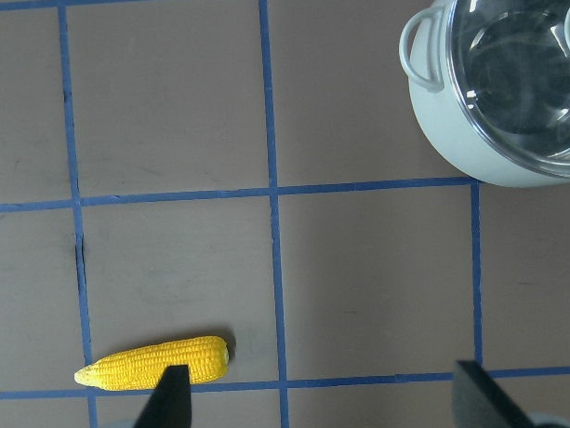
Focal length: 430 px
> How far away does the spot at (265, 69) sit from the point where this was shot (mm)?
509 millimeters
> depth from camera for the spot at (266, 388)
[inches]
20.8 inches
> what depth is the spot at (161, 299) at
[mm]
526 millimeters
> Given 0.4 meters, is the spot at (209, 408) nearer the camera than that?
No
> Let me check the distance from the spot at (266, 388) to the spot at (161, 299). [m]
0.170 meters
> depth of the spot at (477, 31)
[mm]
448 millimeters
